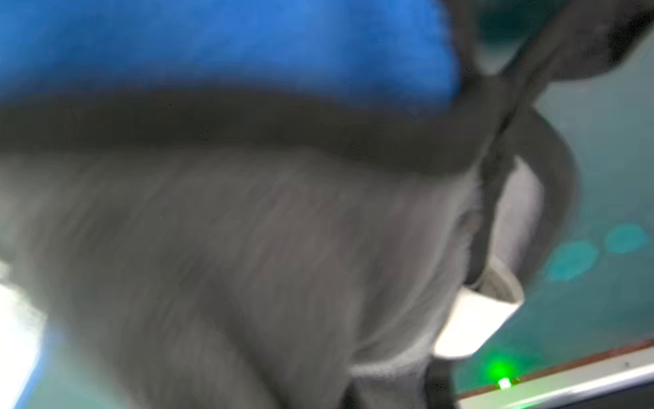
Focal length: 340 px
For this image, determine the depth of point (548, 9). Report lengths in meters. 0.088
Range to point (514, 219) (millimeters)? 114
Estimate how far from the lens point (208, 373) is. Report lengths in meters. 0.069
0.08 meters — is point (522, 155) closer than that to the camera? no
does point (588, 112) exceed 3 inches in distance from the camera yes
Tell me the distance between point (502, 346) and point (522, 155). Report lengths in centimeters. 9.8
